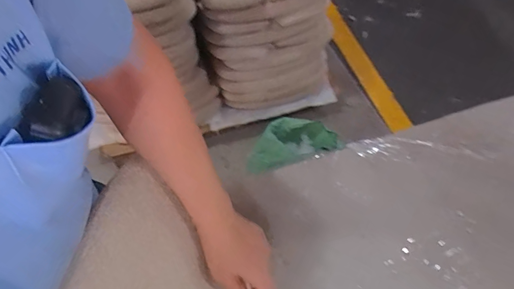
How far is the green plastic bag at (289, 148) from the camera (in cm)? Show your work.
Opposite edges: (246, 162), (337, 134)
Physical span ≈ 24.1 cm
Apparent span = √((337 - 246)² + (162 - 134)²) = 95 px
Focal length ≈ 380 px
Depth = focal length · physical span / apparent span = 380 · 24.1 / 95 = 96.4 cm
